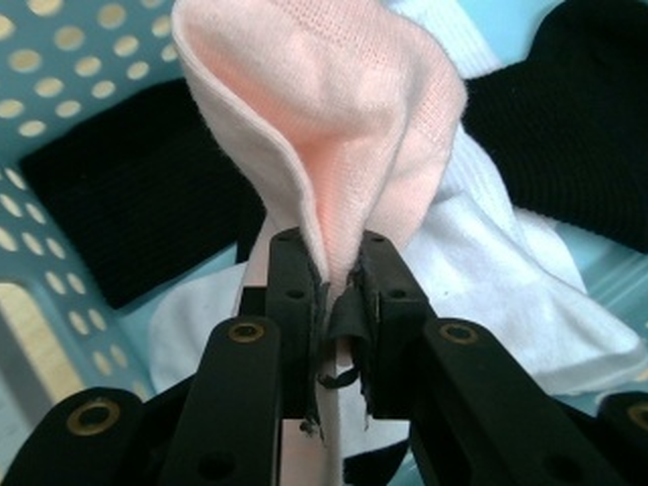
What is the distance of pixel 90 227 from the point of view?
165 millimetres

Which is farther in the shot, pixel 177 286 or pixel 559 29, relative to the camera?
pixel 559 29

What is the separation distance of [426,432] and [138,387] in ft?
0.369

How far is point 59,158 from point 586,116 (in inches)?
8.63

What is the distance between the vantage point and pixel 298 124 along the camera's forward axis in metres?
0.096

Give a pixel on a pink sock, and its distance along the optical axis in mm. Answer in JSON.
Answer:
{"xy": [337, 112], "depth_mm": 94}

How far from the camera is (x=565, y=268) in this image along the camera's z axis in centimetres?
18.4

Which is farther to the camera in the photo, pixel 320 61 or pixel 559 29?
pixel 559 29

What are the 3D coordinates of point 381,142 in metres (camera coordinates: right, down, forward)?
(0.012, -0.022, 0.096)

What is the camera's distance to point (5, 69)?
0.127 metres

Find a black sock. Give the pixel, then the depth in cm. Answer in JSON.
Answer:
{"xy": [616, 130], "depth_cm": 19.8}

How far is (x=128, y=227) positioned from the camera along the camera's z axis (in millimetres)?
169

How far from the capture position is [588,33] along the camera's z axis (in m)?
0.213

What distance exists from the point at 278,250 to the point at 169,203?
94 millimetres

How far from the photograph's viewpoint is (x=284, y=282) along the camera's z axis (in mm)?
86

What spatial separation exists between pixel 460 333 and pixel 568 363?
0.364ft

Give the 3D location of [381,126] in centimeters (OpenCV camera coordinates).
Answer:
(1.2, -2.5, 9.6)

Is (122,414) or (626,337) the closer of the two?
(122,414)

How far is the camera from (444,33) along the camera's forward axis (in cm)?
20.6
